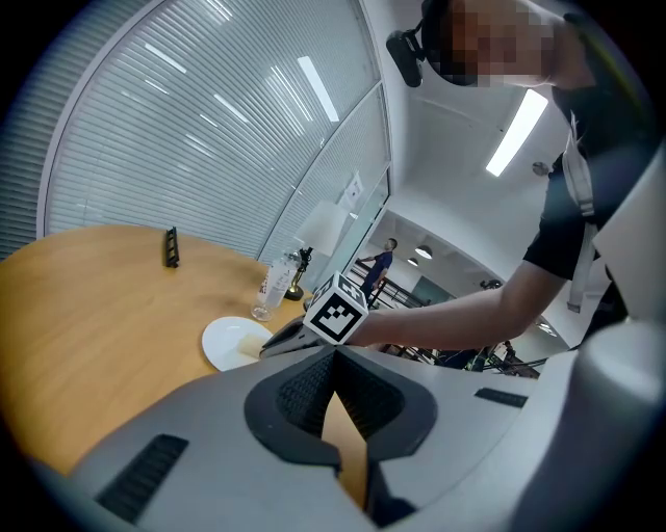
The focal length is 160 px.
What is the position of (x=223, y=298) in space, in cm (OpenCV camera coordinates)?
(-28.6, 8.3, 35.6)

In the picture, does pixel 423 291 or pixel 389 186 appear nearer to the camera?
pixel 389 186

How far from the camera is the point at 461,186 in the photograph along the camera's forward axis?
79.35 inches

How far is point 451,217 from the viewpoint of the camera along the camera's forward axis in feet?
7.49

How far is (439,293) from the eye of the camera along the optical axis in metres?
3.81

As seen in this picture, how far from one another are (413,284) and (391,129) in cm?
369.9

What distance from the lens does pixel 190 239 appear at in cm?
50.4

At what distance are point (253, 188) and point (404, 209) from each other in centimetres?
256.2

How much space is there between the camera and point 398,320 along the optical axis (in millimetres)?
230

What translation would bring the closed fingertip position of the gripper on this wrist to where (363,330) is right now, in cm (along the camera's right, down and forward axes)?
(3.9, 4.8, 12.7)

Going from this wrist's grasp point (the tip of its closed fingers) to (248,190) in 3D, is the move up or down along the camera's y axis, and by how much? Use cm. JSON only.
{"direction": "up", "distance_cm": 43.3}

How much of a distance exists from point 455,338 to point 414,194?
2.97 m

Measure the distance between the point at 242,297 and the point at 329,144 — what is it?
3.439 ft

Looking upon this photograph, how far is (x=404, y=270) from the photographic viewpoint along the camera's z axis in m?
4.15

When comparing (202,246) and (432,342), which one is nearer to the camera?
(432,342)

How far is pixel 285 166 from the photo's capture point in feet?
2.53

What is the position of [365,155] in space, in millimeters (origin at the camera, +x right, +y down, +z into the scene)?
(302, -1062, 1299)

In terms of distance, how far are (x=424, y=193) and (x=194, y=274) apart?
10.408ft

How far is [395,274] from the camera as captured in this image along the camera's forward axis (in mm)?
4206

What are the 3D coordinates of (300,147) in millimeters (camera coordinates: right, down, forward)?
(-191, -682, 758)

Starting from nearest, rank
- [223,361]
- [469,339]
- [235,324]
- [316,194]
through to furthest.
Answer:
[469,339]
[223,361]
[235,324]
[316,194]

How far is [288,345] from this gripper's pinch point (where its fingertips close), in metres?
0.16

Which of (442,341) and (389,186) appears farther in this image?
(389,186)

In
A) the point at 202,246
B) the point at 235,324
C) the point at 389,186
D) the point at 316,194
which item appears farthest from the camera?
the point at 389,186

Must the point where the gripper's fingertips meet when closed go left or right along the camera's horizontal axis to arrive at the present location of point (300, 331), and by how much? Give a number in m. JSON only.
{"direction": "left", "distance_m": 0.062}

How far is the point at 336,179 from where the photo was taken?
1.19 metres

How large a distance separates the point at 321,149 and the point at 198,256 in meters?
0.93
